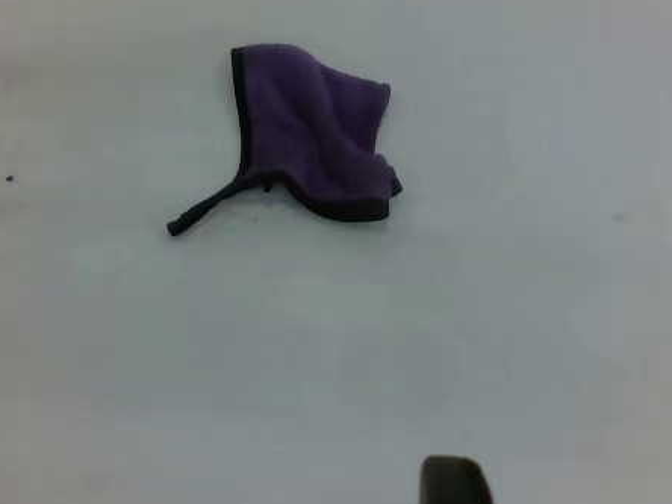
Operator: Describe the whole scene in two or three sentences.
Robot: A pale, mostly bare surface fills the view, with a few small dark specks on it. A crumpled purple cloth with a black border and a black strap-like end lies toward the top. A blurry dark shape, probably part of the gripper, pokes in at the bottom edge.
Operator: Looking at this photo, what's the depth of the purple rag located at 312,133?
Robot: 57.3 cm
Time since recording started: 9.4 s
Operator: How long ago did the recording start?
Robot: The recording started 9.4 seconds ago.
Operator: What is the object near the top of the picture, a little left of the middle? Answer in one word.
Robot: Cloth
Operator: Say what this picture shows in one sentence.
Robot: A crumpled purple cloth with black edging lies on a plain, pale surface.
